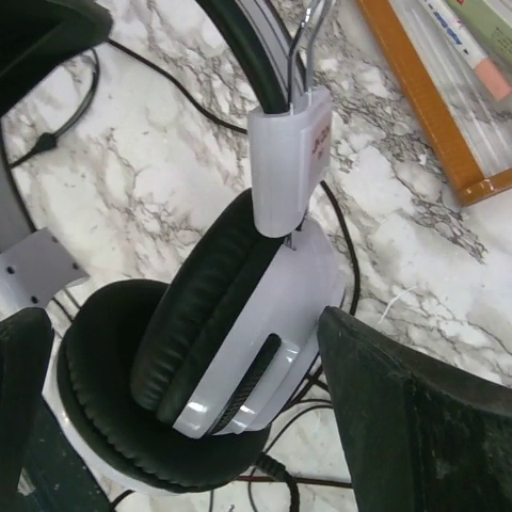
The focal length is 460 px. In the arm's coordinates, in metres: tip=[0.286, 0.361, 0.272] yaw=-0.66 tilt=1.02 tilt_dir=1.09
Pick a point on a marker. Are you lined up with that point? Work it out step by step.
Marker: at (454, 32)
Spot straight below the gripper: (182, 317)
Offset right in the image: about 0.140 m
Offset up in the image: about 0.206 m
Image right, in the arm's axes = (cos(yaw), sin(yaw)) = (cos(-0.66), sin(-0.66)) = (0.790, -0.613)
Image up, in the arm's axes = (-sin(yaw), cos(yaw)) = (0.613, 0.790)
Move = offset right * image right + offset up * image up = 0.140 * (0.790, -0.613) + 0.206 * (0.613, 0.790) = (0.237, 0.077) m
Goal = tip + move = (0.286, 0.361) + (0.237, 0.077) = (0.523, 0.438) m
Length of the move = sqrt(0.237^2 + 0.077^2) = 0.249 m
Lined up (within 0.02 m)? 0.249 >= 0.02, so no
